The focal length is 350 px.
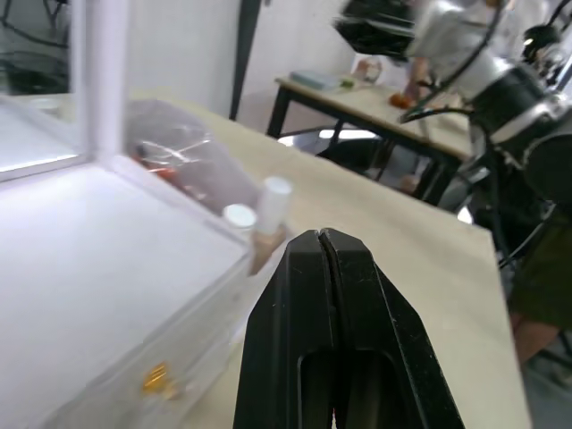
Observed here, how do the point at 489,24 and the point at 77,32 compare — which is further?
the point at 489,24

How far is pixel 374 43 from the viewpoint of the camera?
320 mm

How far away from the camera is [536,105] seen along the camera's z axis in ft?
1.026

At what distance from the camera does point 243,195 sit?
1.044ft

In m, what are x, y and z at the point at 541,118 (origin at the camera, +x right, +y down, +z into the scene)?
(0.231, -0.084, 0.312)

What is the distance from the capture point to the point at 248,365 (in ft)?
0.193

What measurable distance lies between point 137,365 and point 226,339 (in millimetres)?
103

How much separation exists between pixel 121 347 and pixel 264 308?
89 mm

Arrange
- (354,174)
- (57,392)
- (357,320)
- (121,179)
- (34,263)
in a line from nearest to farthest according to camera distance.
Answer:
(357,320) < (57,392) < (34,263) < (121,179) < (354,174)

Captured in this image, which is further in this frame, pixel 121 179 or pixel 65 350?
pixel 121 179

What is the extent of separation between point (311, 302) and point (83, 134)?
0.210 meters

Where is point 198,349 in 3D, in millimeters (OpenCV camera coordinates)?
(-45, 72, 183)

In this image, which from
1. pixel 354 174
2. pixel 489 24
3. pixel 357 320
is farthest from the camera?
pixel 354 174

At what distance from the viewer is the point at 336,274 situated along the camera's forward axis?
70 mm

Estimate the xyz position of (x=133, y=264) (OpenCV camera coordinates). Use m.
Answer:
(-0.072, 0.026, 0.168)

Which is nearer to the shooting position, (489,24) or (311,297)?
(311,297)

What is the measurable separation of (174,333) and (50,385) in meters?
0.046

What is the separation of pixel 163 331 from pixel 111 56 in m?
0.156

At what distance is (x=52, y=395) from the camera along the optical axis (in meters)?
0.109

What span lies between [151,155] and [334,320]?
1.050 ft

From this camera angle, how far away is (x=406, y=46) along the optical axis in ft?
1.037

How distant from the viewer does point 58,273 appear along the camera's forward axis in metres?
0.152

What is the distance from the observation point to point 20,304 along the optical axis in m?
0.134
